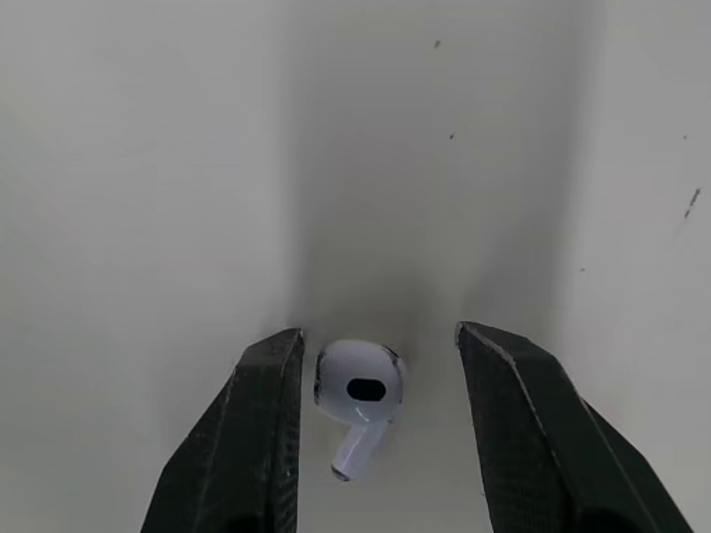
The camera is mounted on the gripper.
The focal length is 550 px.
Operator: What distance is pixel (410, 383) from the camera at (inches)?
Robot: It's 4.3 in away.
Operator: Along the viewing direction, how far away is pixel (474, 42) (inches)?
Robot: About 3.6 in from the camera.
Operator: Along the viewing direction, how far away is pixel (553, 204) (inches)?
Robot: Pixel (553, 204) sits about 4.0 in away.
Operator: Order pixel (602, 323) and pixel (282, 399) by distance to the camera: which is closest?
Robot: Looks like pixel (282, 399).
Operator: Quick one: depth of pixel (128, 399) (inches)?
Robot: Roughly 4.2 in.
